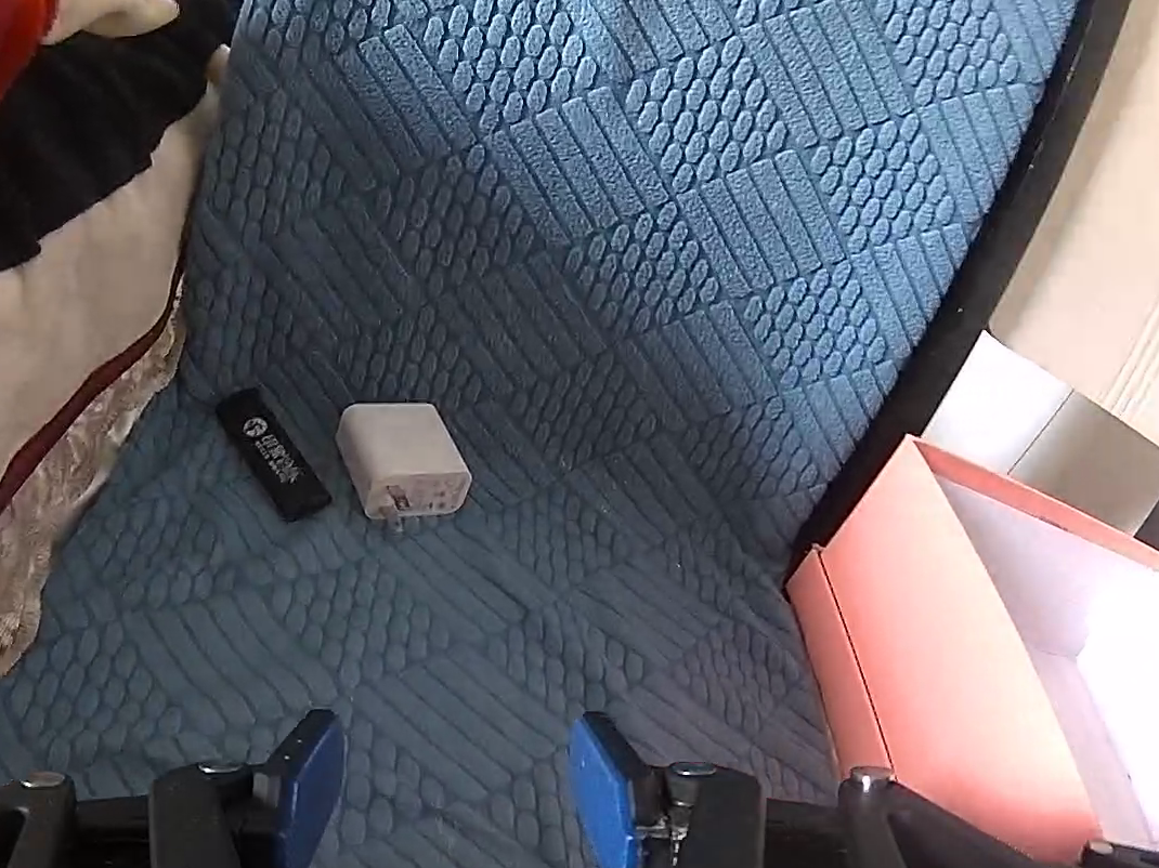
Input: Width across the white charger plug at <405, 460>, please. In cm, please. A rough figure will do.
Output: 6 centimetres
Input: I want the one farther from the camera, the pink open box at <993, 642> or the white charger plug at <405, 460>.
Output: the white charger plug
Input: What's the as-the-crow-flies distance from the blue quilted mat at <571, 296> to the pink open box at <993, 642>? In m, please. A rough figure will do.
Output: 0.25 metres
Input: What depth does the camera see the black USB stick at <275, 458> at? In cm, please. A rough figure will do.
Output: 39 centimetres
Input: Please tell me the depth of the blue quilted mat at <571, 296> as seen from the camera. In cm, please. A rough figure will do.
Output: 38 centimetres
